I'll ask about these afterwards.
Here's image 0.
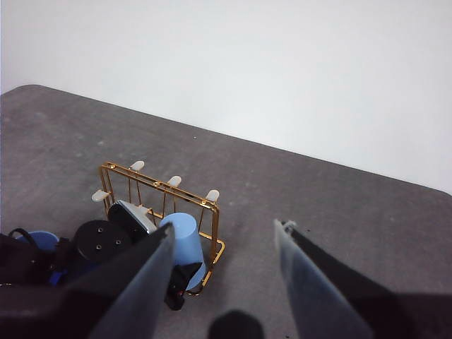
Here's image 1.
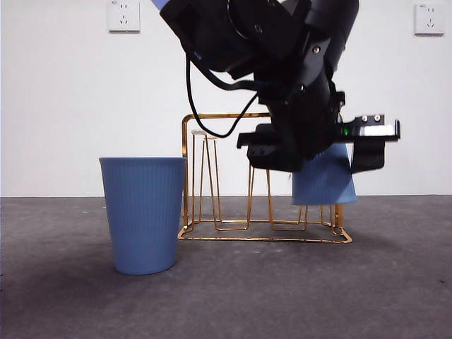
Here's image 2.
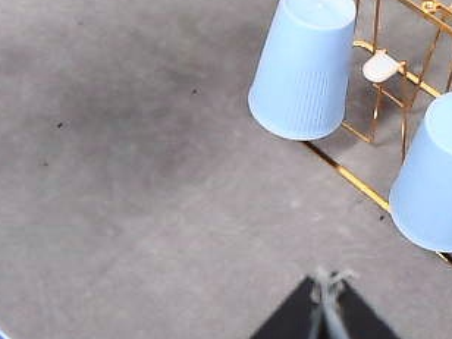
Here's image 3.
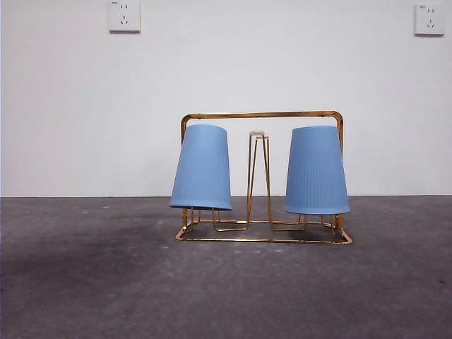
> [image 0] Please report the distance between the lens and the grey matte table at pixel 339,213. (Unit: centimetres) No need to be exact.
~75 cm
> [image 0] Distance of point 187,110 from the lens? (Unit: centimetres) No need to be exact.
~95 cm
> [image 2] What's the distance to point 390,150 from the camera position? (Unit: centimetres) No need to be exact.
~57 cm
